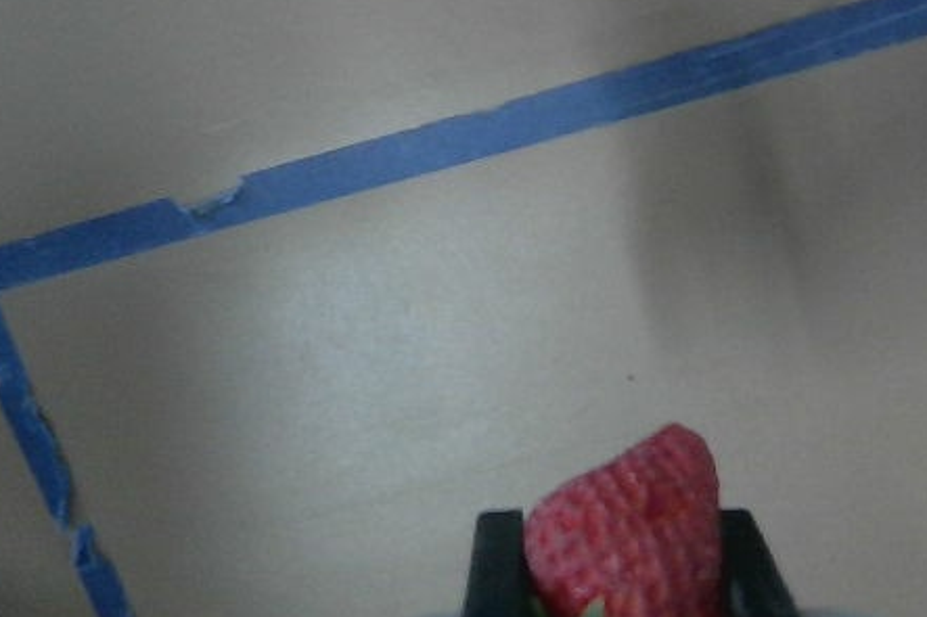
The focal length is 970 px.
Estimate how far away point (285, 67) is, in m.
0.20
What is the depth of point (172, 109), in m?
0.20
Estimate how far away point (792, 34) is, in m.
0.19
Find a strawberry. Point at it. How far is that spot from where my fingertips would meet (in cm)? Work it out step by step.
Where the fingertips would meet: pixel (614, 572), depth: about 16.0 cm
Strawberry: pixel (624, 555), depth: about 13.2 cm
Ahead = object depth - fingertip depth = 13.2 - 16.0 = -2.8 cm
Right of the fingertips: about -0.1 cm
Down from the fingertips: about -1.3 cm
Straight-line distance = sqrt(ahead^2 + right^2 + down^2) = sqrt((-2.8)^2 + (-0.1)^2 + (-1.3)^2) = 3.1 cm
